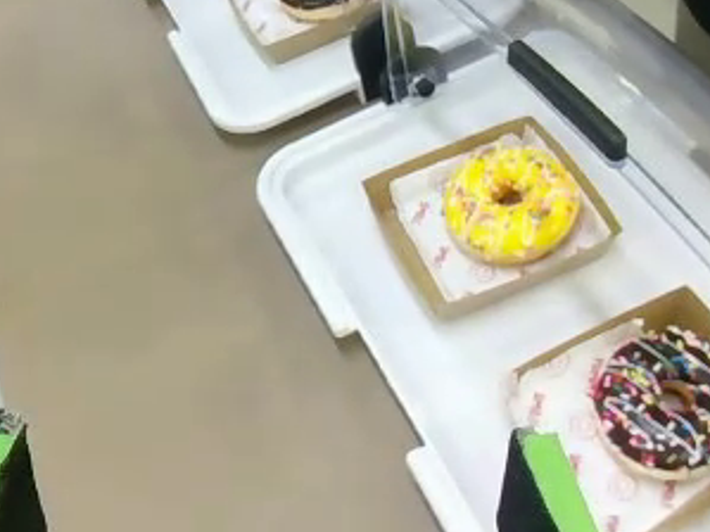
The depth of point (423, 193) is 25 inches.
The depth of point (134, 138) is 30 inches.
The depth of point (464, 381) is 22 inches.
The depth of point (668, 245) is 23 inches.
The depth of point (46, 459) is 22 inches.
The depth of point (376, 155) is 27 inches.
